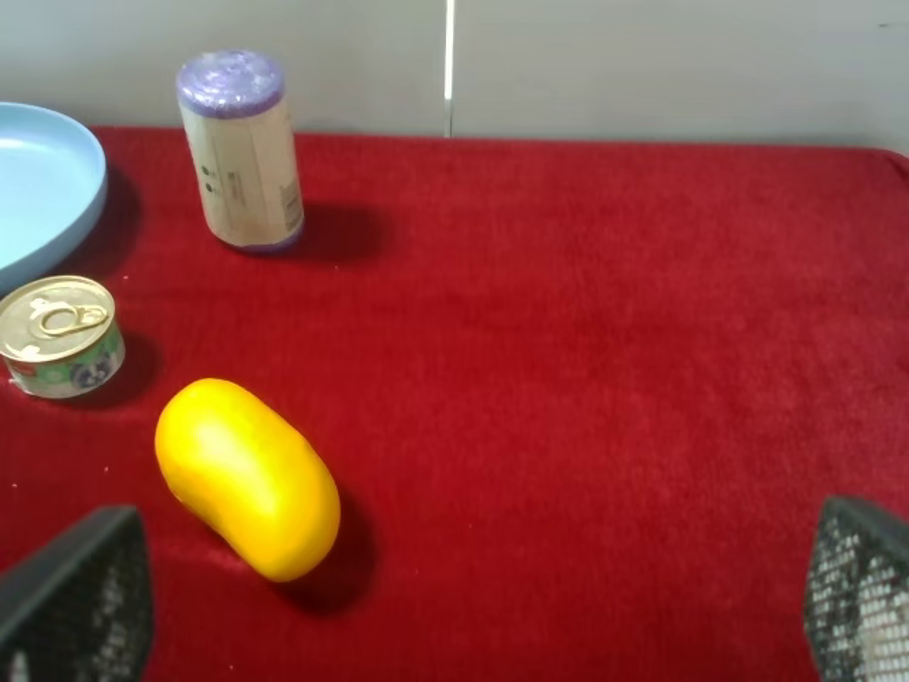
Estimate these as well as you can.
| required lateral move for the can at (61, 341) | Left |
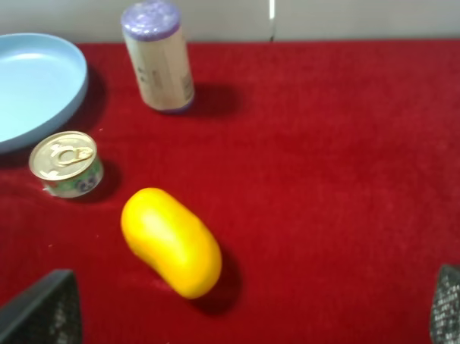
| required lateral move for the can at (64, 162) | Left |
